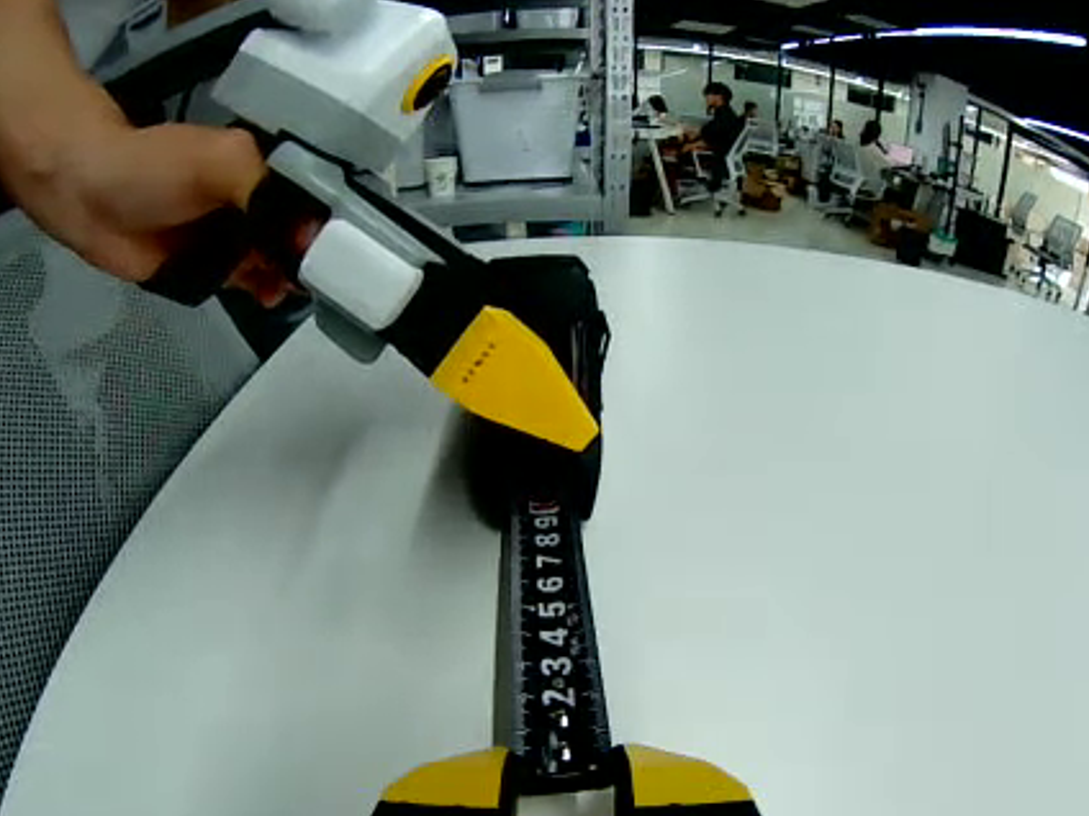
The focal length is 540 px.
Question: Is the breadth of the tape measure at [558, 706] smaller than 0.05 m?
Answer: yep

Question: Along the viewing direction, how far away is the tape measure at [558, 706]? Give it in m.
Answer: roughly 0.125 m

